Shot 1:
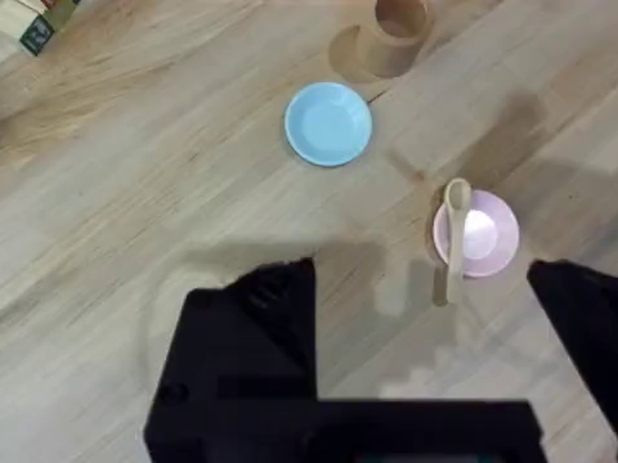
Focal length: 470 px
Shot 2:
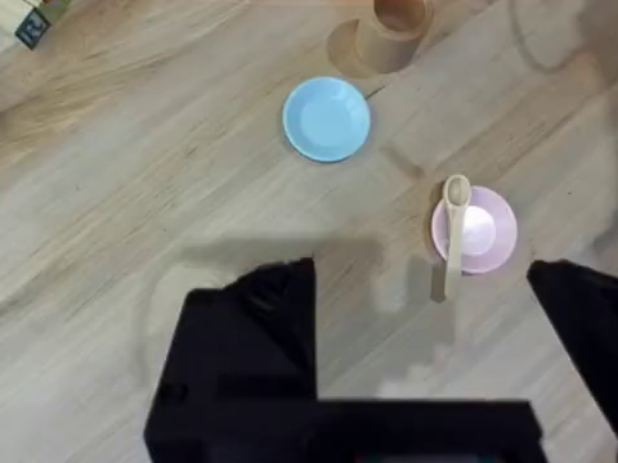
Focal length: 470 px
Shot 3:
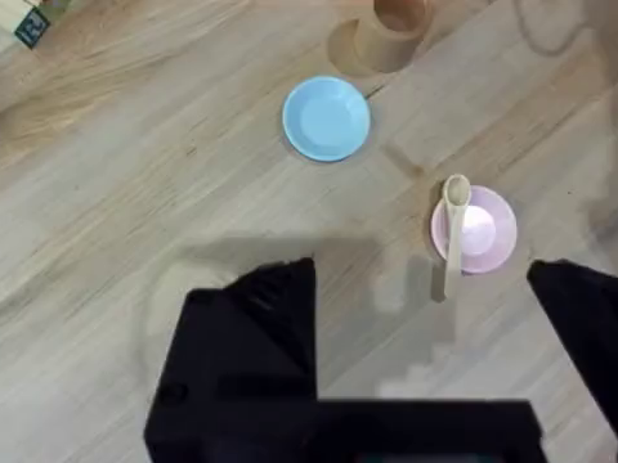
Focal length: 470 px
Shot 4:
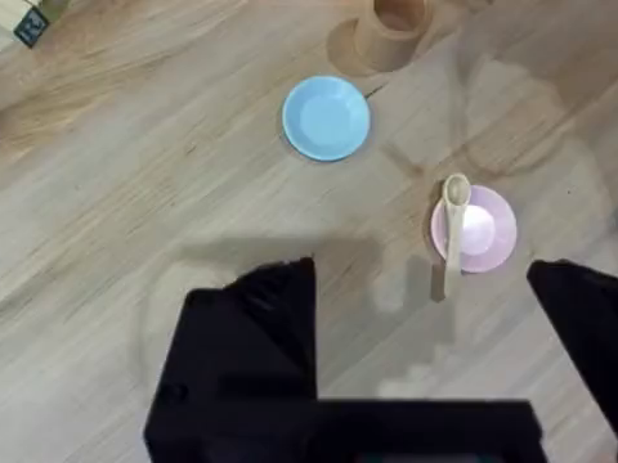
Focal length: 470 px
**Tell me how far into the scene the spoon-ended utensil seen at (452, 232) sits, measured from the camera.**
0.419 m

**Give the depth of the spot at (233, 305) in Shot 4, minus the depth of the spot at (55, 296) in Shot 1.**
-0.261 m

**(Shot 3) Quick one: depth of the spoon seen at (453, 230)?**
0.419 m

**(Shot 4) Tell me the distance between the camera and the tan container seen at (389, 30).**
0.387 m

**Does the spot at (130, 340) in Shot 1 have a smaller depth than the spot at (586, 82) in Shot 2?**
Yep

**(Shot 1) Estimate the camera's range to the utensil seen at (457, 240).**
0.418 m

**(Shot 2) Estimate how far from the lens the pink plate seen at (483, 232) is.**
0.426 m

